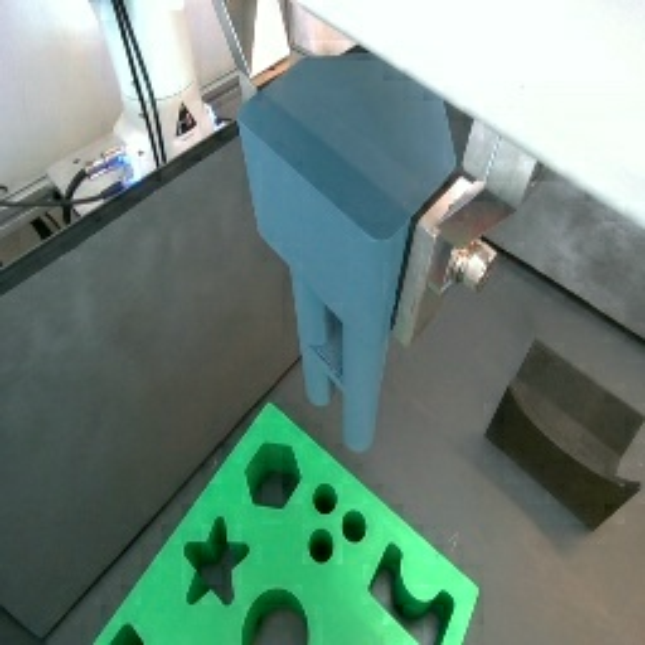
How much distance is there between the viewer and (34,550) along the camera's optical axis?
0.346 m

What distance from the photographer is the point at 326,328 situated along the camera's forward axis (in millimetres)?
203

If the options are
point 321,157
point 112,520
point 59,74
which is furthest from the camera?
point 59,74

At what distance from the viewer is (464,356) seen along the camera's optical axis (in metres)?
0.500

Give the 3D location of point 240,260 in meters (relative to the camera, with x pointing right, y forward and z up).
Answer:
(-0.085, 0.455, 0.056)

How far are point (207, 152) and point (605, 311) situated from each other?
0.529m

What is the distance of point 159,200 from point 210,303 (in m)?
0.095

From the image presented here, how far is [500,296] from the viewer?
55.0 centimetres

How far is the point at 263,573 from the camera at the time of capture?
1.084 ft

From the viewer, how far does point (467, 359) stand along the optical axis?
1.632ft

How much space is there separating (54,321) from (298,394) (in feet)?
0.841

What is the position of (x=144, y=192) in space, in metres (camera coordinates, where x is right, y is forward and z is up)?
(-0.176, 0.405, 0.103)

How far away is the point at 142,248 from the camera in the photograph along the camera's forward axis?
15.66 inches

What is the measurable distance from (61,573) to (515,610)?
16.38 inches

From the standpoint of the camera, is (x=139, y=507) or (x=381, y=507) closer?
(x=381, y=507)

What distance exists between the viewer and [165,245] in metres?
0.411

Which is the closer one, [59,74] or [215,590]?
[215,590]

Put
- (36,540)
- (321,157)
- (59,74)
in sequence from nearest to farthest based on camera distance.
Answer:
1. (321,157)
2. (36,540)
3. (59,74)

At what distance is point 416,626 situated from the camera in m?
0.348

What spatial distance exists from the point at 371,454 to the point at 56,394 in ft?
1.028

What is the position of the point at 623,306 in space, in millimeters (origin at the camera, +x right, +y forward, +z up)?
(402, 509, 19)

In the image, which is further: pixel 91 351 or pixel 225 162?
pixel 225 162

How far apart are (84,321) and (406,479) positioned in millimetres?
343
